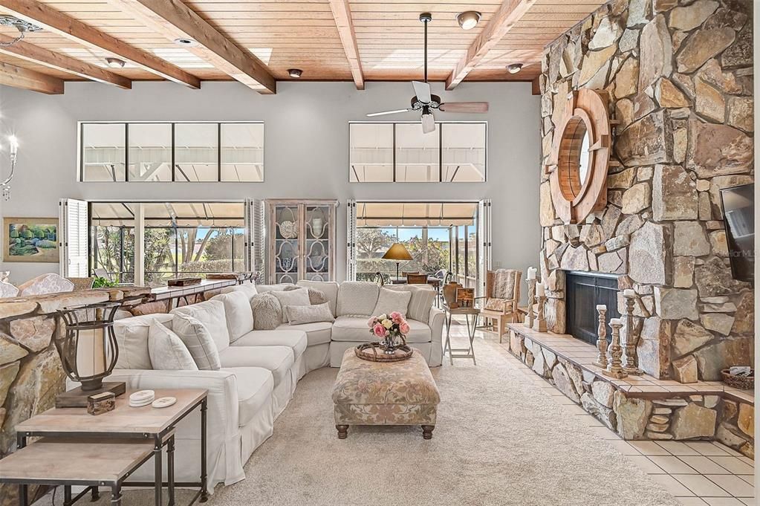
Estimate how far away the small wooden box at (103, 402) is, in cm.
202.5
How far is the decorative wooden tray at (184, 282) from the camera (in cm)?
435.9
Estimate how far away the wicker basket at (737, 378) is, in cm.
304.1
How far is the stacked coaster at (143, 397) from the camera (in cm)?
212.5
